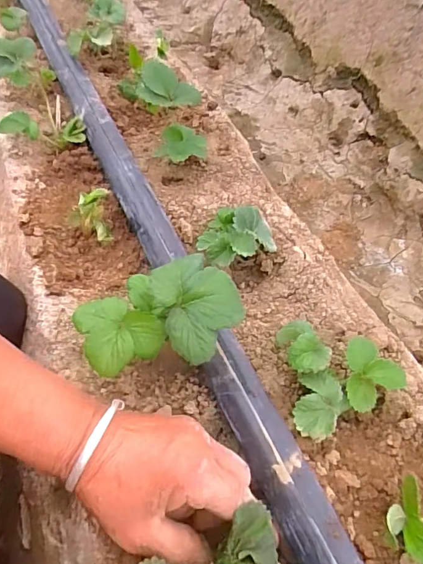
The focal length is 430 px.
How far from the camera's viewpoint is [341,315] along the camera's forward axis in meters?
0.409

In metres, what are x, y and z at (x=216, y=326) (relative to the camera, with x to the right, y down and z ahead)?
(0.004, 0.031, 0.301)

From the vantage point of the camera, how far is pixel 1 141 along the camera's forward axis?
0.548 meters

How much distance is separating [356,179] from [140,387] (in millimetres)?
742

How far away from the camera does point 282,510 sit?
0.939 feet

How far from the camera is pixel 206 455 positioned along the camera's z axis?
0.883 feet

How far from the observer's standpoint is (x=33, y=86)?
62.5 centimetres

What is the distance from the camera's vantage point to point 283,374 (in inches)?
14.66

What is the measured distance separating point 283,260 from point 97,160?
0.259m

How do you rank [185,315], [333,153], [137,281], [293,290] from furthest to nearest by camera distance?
[333,153]
[293,290]
[137,281]
[185,315]

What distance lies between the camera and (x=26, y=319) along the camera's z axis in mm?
417

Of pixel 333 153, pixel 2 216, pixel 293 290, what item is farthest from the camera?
pixel 333 153

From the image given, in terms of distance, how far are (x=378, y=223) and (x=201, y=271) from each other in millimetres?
658

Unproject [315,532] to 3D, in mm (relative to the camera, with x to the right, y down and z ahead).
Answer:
(66, 160, 275)

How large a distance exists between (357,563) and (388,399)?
12.6 centimetres

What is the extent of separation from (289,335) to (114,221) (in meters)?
0.249

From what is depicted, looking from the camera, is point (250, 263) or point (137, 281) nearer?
point (137, 281)

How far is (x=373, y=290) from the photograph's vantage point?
0.776 meters

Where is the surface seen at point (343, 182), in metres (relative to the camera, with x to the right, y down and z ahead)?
(0.287, -0.216, 0.926)

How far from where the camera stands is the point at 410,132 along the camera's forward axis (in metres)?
0.842

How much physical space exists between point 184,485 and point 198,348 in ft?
0.280

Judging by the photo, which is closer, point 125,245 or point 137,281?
point 137,281

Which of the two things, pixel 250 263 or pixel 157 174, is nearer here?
pixel 250 263
